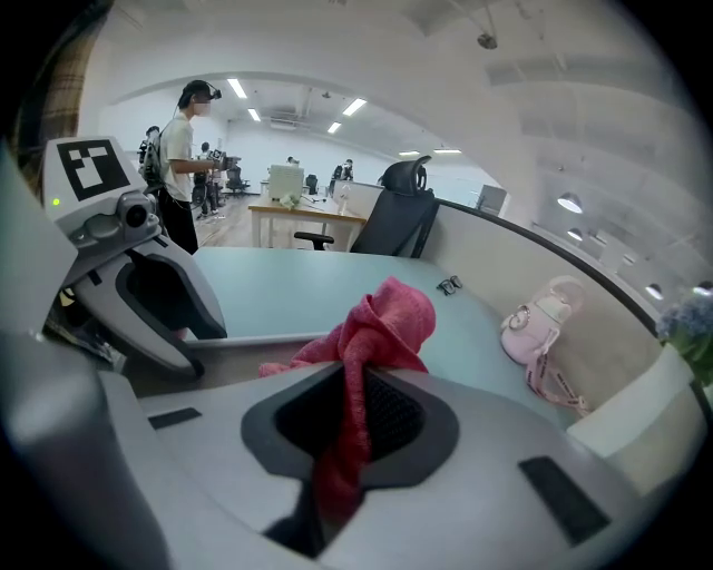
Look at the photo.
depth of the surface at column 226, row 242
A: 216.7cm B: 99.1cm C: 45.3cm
A
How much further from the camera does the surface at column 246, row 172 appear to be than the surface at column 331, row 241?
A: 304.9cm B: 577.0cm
A
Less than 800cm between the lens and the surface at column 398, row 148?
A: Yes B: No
A
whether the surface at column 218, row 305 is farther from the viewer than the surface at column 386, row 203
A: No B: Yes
A
